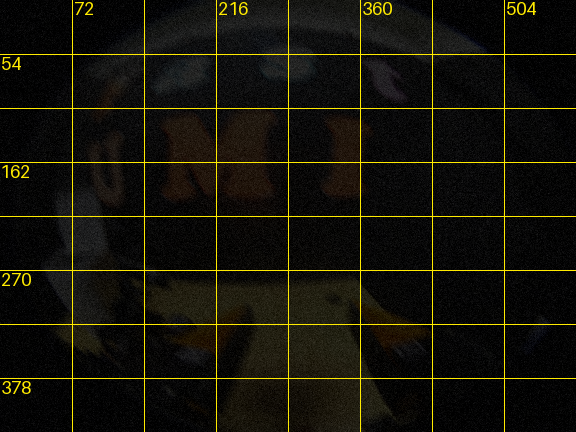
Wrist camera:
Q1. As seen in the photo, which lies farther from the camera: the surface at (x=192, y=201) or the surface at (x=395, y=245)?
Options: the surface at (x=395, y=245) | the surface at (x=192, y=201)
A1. the surface at (x=395, y=245)

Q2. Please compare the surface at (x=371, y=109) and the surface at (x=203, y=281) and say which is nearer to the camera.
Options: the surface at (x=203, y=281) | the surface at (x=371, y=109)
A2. the surface at (x=371, y=109)

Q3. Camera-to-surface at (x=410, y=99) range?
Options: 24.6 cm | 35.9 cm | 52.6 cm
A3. 52.6 cm

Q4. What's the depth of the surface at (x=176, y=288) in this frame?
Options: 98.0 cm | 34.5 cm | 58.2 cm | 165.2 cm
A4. 58.2 cm

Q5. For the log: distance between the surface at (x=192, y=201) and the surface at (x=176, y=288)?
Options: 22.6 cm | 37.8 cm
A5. 37.8 cm

